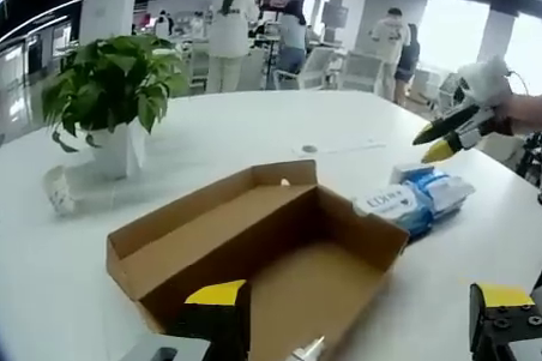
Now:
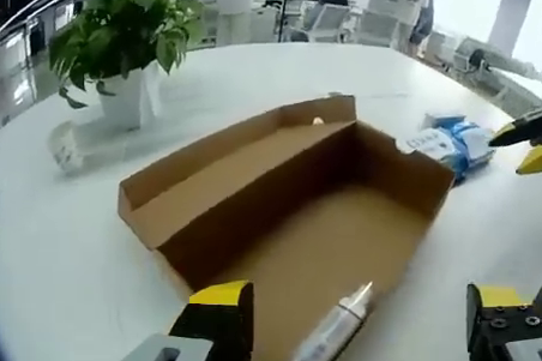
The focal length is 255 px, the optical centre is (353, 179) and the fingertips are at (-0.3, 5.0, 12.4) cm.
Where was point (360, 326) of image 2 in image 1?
out of view
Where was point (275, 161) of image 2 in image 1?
[246, 223]
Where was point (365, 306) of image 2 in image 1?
[316, 357]
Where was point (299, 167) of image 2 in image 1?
[267, 228]
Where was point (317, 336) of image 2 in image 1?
out of view
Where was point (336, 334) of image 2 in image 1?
out of view
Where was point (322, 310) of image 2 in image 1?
[279, 357]
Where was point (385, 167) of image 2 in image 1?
[346, 227]
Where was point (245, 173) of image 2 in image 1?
[221, 233]
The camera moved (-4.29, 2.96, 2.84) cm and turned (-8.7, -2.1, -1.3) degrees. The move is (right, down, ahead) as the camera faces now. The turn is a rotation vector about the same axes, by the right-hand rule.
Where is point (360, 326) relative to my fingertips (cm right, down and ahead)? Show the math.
Match in image 1: out of view, so can't triangulate
Depth ≈ 20.9 cm
Right of the camera ≈ 0.6 cm
Down from the camera ≈ 13.7 cm
From the fingertips = (right, down, depth) - fingertips = (0.6, 13.7, 20.9) - (-0.3, 5.0, 12.4) = (0.9, 8.7, 8.5) cm
Between the fingers? no
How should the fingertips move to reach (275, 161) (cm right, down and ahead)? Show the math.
Match in image 1: (246, 223)
Lens distortion: too large to triangulate
Depth ≈ 25.9 cm
Right of the camera ≈ -8.3 cm
Down from the camera ≈ -1.9 cm
From the fingertips = (right, down, depth) - fingertips = (-8.3, -1.9, 25.9) - (-0.3, 5.0, 12.4) = (-8.0, -6.9, 13.5) cm
Between the fingers? no
